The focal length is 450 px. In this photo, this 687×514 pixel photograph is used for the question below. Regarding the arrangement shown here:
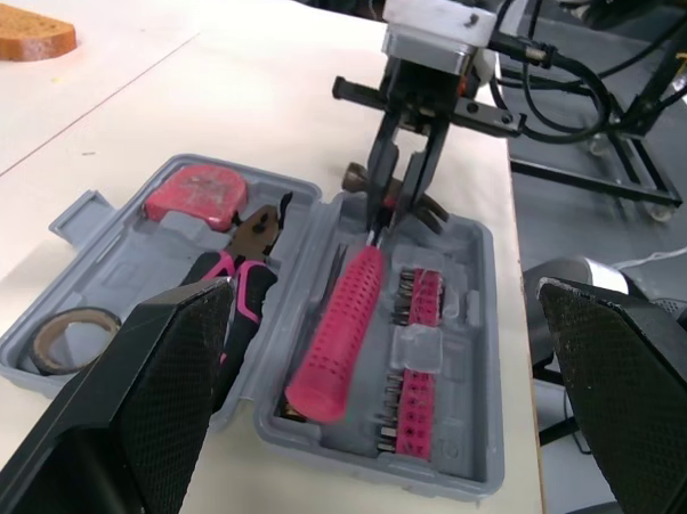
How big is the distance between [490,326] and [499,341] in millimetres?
16

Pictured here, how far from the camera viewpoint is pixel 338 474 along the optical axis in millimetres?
202

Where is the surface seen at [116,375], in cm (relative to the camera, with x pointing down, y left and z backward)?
(1.6, 3.1, -6.1)

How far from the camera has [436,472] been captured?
0.20 meters

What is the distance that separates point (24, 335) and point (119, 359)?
203mm

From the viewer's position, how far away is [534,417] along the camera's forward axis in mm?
241

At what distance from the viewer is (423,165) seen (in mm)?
262

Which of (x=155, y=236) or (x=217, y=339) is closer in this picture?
(x=217, y=339)

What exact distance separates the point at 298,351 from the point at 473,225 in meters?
0.16

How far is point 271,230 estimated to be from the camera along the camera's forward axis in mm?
299

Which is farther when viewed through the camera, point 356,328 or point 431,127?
point 431,127

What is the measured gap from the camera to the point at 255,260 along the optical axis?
278 millimetres

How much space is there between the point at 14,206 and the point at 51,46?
0.25 metres

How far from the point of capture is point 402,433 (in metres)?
0.21

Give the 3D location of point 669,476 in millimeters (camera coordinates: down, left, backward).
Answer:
(31, -46, -63)

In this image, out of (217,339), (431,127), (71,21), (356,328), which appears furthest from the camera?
(71,21)

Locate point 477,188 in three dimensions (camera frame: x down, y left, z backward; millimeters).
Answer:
(-61, -118, -397)

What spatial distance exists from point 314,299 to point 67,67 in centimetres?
39.0

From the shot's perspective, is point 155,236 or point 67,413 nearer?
point 67,413

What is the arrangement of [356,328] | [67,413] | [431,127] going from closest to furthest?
[67,413] < [356,328] < [431,127]

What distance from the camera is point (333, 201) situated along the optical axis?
32.4cm

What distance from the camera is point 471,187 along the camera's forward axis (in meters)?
0.40

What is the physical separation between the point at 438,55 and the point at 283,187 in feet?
0.54
